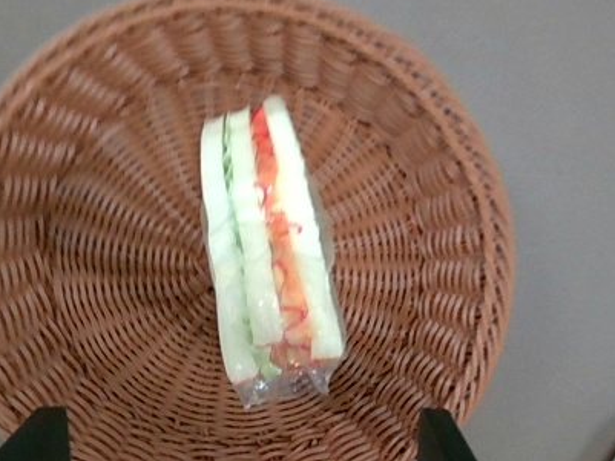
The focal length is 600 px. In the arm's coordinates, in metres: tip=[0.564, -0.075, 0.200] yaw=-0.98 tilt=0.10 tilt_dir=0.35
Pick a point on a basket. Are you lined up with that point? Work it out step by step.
Basket: at (75, 270)
Spot straight below the gripper: (256, 351)
Error right in the picture ≈ -0.108 m
Error up in the picture ≈ 0.016 m
Picture right, in the arm's axes = (cos(yaw), sin(yaw)) = (cos(-0.98), sin(-0.98)) = (0.557, -0.830)
Picture up, in the arm's axes = (-sin(yaw), cos(yaw)) = (0.830, 0.557)
Move = error right · picture right + error up · picture up = -0.108 · (0.557, -0.830) + 0.016 · (0.830, 0.557) = (-0.047, 0.099) m
Target = tip + move = (0.564, -0.075) + (-0.047, 0.099) = (0.517, 0.024) m
Length of the move = √((-0.047)² + 0.099²) = 0.110 m
Lined up (within 0.02 m)? 0.110 ≥ 0.02, so no
